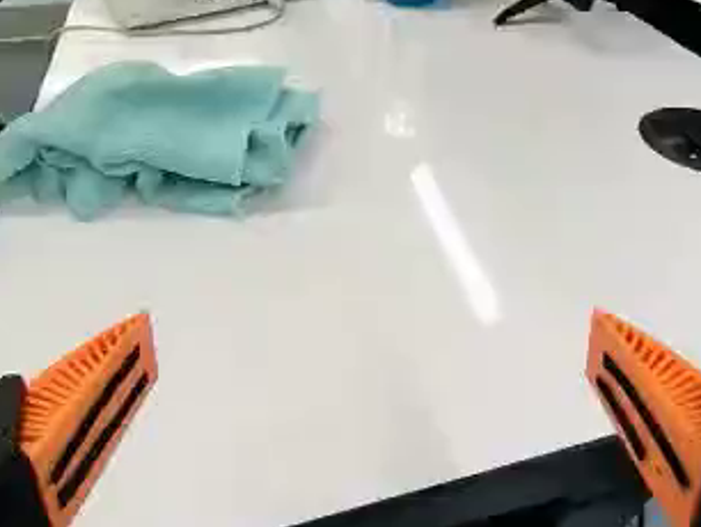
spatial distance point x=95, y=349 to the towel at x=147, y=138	20.8 cm
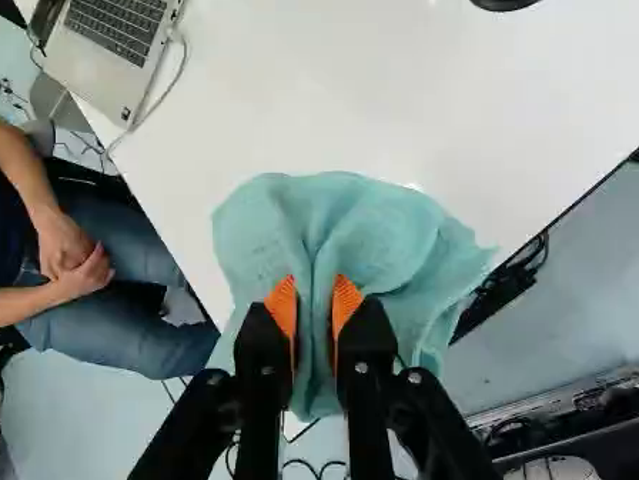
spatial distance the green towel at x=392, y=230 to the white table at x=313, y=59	28.5 cm
